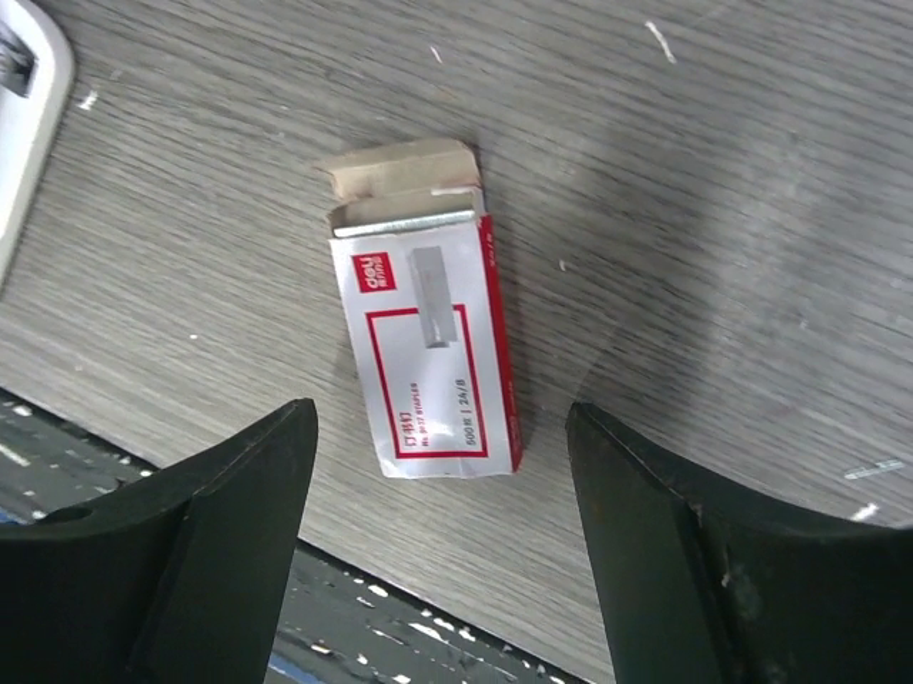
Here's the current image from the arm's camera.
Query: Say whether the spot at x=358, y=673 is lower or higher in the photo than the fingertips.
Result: lower
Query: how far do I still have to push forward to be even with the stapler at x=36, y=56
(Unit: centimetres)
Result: 7.0 centimetres
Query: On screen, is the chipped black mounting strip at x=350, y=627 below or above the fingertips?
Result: below
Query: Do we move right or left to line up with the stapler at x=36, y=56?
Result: left
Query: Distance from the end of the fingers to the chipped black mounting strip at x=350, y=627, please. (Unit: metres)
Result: 0.106 metres
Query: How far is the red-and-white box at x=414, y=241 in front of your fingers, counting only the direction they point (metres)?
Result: 0.022 metres
